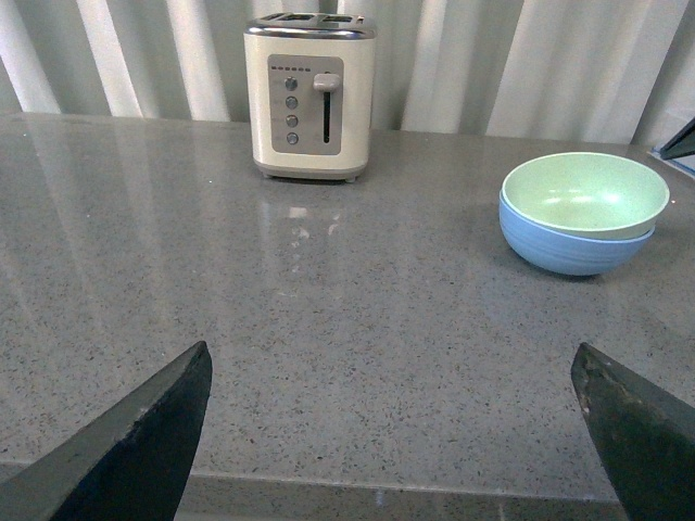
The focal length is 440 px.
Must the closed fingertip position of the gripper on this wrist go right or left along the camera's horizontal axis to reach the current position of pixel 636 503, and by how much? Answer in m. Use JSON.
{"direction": "right", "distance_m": 0.046}

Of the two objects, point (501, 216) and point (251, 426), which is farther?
point (501, 216)

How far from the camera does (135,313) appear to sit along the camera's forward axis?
336 millimetres

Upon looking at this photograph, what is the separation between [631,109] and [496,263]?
0.565 metres

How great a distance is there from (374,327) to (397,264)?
0.316 feet

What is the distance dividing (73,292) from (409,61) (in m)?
0.634

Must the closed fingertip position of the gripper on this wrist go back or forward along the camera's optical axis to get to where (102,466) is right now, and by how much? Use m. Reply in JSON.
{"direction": "back", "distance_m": 0.039}

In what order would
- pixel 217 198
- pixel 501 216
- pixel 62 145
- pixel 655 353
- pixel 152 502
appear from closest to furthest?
pixel 152 502
pixel 655 353
pixel 501 216
pixel 217 198
pixel 62 145

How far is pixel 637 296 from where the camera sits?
0.379 metres

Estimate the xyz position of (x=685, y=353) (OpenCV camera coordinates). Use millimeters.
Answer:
(254, 65, 322)

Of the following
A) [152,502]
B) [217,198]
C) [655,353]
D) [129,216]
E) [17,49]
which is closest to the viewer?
[152,502]

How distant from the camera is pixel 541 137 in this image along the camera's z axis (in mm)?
802

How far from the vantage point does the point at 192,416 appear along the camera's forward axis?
89 millimetres

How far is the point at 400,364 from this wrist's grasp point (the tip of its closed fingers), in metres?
0.207

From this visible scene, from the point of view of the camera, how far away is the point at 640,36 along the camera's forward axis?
68.6 cm

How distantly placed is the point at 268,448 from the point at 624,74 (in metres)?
0.817

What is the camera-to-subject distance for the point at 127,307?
0.342 meters

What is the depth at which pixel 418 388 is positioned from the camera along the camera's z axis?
0.285 meters

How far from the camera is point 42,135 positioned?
716 millimetres

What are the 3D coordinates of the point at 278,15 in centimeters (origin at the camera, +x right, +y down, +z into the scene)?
(-9.2, -33.8, 57.8)

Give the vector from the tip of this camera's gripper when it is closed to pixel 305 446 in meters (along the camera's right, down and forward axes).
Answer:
(-0.033, 0.081, 0.144)

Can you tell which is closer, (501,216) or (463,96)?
(501,216)

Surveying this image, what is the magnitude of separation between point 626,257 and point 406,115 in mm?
510

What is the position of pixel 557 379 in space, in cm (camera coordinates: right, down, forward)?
(14.4, 7.7, 29.5)

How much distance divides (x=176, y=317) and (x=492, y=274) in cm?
27.7

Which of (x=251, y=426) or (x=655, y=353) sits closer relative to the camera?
(x=251, y=426)

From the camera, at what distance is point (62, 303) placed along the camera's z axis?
1.127 ft
